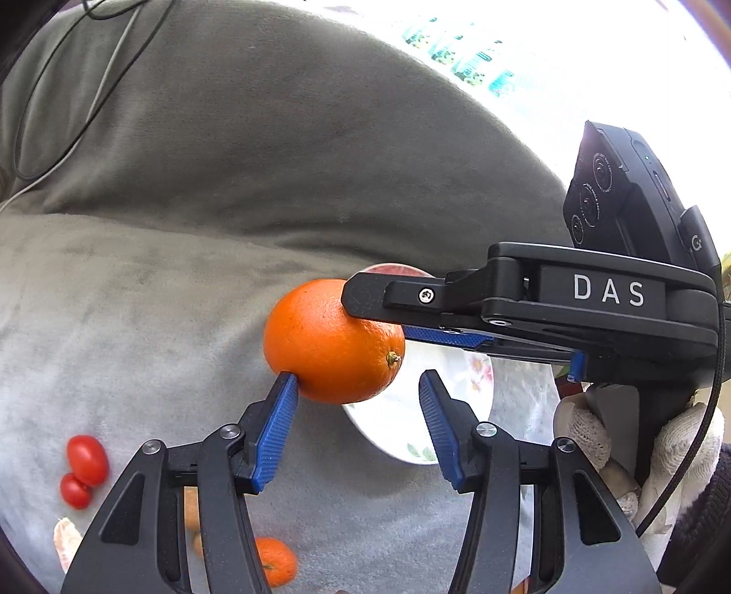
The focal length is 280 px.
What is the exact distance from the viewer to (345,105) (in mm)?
170

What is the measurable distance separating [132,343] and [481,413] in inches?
11.57

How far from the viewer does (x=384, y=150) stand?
21.2cm

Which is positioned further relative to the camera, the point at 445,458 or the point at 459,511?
the point at 459,511

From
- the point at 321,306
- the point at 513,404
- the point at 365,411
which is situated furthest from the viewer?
the point at 513,404

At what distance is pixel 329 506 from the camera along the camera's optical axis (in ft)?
0.530

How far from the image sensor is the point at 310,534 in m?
0.143

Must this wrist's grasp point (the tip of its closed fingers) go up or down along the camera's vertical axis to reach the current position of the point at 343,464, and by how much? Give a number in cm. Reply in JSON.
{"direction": "down", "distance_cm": 8.4}

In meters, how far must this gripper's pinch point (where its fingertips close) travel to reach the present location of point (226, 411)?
0.102

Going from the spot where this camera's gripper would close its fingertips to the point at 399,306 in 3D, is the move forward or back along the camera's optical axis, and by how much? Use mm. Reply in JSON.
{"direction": "back", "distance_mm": 23}

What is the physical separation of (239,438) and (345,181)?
22.5 centimetres

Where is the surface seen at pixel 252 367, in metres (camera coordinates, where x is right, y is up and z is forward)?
(-0.077, -0.045, 0.187)

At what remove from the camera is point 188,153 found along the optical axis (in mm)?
173

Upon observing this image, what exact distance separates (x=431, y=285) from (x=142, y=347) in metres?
0.186

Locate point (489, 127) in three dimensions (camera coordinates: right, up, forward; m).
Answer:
(0.114, 0.156, 0.193)

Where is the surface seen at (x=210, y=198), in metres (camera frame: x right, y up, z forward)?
(-0.140, 0.098, 0.224)

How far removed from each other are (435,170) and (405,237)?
0.304 ft

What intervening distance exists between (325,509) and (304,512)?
0.050 feet

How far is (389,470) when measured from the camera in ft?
0.645

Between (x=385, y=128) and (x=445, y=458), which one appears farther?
(x=385, y=128)

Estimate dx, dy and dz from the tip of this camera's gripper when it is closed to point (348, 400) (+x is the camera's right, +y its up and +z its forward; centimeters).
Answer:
(-0.5, -1.2, 0.1)

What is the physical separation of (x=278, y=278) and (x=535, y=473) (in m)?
0.220

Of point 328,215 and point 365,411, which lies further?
point 328,215

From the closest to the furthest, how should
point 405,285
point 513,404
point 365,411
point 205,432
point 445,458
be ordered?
point 445,458, point 405,285, point 205,432, point 365,411, point 513,404

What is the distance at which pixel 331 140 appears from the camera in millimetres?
198

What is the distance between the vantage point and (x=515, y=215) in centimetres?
29.4

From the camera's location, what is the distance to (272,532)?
5.26 inches
